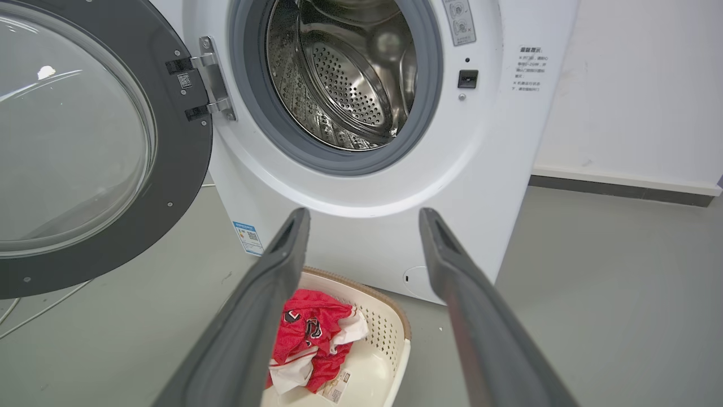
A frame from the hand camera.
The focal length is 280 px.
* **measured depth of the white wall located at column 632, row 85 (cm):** 72
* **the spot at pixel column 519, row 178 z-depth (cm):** 38
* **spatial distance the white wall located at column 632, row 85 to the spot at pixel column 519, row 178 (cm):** 68
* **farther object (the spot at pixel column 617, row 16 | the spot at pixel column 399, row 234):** spot at pixel column 617, row 16
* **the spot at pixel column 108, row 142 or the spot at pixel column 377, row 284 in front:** spot at pixel column 108, row 142
